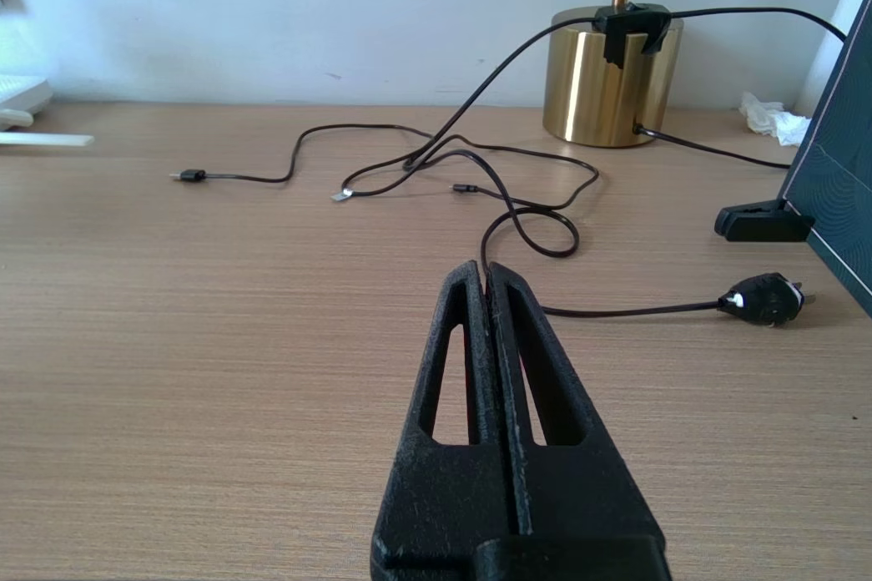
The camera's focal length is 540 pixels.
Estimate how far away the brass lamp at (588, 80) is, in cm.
52.7
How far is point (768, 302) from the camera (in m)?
0.340
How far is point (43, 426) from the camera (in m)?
0.285
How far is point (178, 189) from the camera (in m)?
0.490
